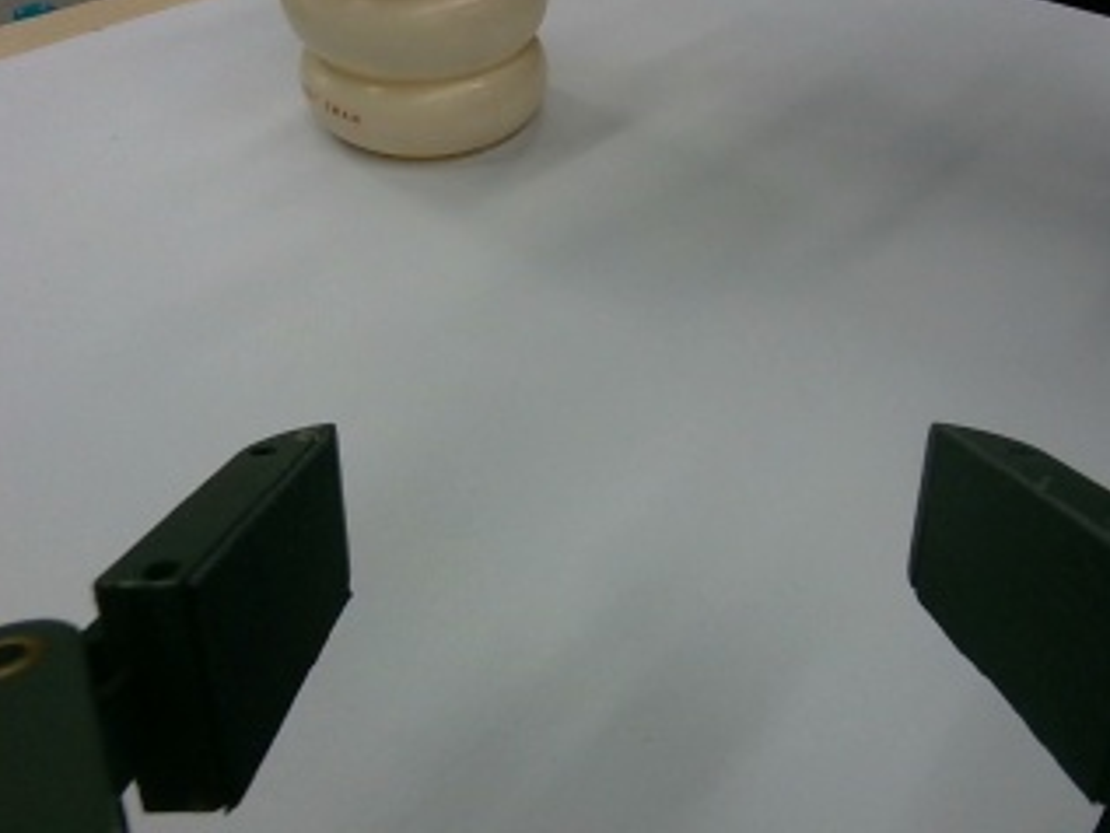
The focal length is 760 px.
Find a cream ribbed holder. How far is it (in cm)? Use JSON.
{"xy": [425, 61], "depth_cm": 27.4}
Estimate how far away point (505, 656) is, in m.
0.180
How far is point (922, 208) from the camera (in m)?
0.311
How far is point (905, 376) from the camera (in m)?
0.247
